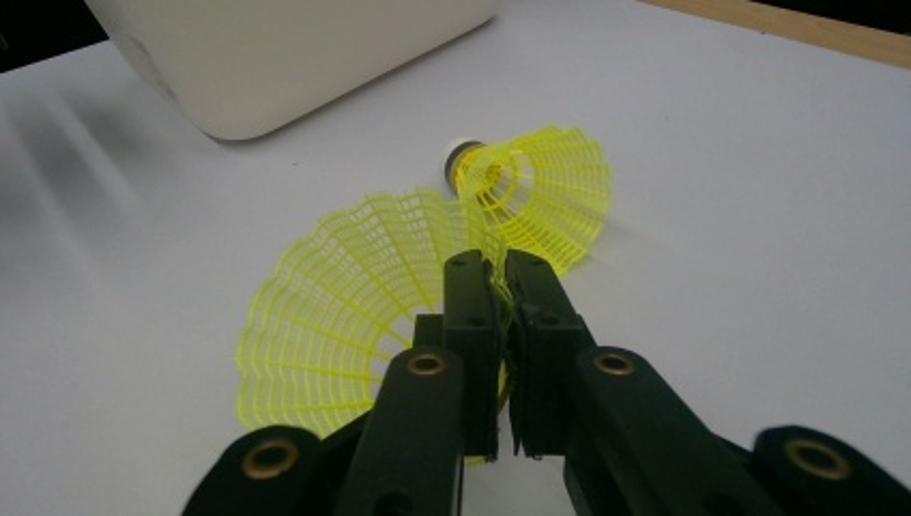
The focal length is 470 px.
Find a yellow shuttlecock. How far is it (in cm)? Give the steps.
Position in the image: (536, 177)
Edges: (500, 142), (596, 238)
Size in pixels = √((596 - 500)² + (238 - 142)²) = 136 px
True size ≈ 5.8 cm
Depth = focal length × true size / size in pixels = 470 × 5.8 / 136 = 20.0 cm
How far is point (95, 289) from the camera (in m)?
0.21
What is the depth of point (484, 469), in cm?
14.7
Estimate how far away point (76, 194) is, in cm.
25.7
